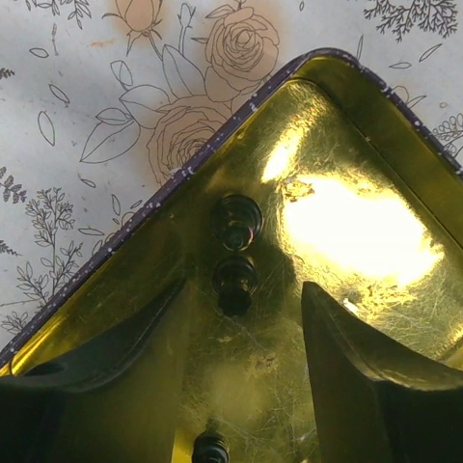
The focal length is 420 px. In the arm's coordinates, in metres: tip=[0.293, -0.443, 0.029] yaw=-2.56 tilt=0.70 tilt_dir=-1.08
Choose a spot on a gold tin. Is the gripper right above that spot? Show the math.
Gold tin: pixel (422, 319)
Where the gripper would land: (248, 287)
Gap right in the picture ≈ 0.073 m
Gap up in the picture ≈ -0.019 m
Picture right, in the arm's axes = (cos(yaw), sin(yaw)) = (cos(-2.56), sin(-2.56)) = (-0.836, -0.549)
Picture up, in the arm's axes = (-sin(yaw), cos(yaw)) = (0.549, -0.836)
Move = gap right × picture right + gap up × picture up = 0.073 × (-0.836, -0.549) + (-0.019) × (0.549, -0.836) = (-0.071, -0.024) m
Goal = tip + move = (0.293, -0.443) + (-0.071, -0.024) = (0.222, -0.467) m
Length of the move = √((-0.071)² + (-0.024)²) = 0.075 m
Lined up (within 0.02 m)? 0.075 ≥ 0.02, so no
